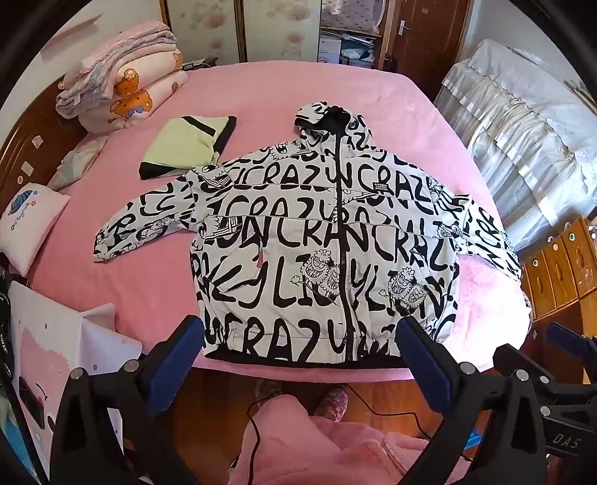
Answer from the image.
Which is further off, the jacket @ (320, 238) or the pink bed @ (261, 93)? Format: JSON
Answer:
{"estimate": "pink bed"}
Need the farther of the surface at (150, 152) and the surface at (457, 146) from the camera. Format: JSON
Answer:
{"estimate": "surface at (457, 146)"}
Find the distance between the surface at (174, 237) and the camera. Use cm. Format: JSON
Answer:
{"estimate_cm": 49.0}
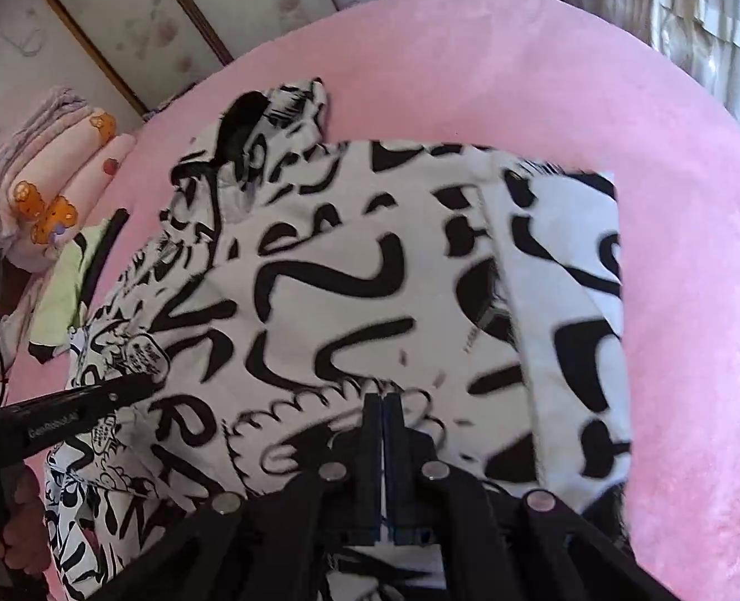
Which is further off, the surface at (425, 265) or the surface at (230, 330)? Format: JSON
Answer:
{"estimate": "surface at (230, 330)"}
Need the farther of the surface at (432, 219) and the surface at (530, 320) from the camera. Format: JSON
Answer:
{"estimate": "surface at (432, 219)"}
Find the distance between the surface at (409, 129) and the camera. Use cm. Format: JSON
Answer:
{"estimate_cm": 30.3}
